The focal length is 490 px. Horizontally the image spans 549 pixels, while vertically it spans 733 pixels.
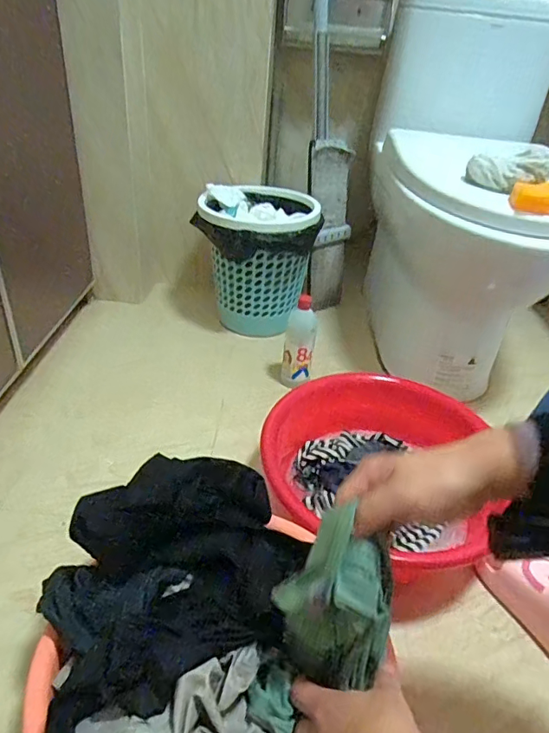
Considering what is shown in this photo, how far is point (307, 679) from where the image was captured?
42.3cm

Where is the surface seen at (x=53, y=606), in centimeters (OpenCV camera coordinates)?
(-21.0, 22.7, 46.3)

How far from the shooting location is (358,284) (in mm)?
1264

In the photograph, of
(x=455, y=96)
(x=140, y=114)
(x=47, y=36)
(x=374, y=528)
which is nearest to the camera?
(x=374, y=528)

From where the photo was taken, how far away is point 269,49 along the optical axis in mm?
1053

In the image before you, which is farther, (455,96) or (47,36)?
(455,96)

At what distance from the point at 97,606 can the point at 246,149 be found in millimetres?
1028

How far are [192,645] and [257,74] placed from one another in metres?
1.096

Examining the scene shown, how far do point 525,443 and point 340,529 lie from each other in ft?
0.506

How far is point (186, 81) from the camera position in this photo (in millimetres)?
1053

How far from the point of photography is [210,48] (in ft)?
3.351

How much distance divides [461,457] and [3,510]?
65.6cm

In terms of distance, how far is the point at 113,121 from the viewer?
1034 millimetres

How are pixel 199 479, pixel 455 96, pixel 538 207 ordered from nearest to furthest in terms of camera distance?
pixel 199 479, pixel 538 207, pixel 455 96

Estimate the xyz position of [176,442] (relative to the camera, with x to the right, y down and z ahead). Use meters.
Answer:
(-0.175, 0.135, 0.868)

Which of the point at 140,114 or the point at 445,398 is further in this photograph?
the point at 140,114

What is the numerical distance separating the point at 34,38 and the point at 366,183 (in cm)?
81.3

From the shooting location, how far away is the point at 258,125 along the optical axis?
1143mm

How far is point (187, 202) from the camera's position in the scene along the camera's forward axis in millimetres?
1192

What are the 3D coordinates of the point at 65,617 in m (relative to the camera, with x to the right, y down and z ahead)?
(-0.194, 0.233, 0.453)

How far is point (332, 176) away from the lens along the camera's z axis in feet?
3.641

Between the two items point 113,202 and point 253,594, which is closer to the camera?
point 253,594

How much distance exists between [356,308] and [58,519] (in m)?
0.865
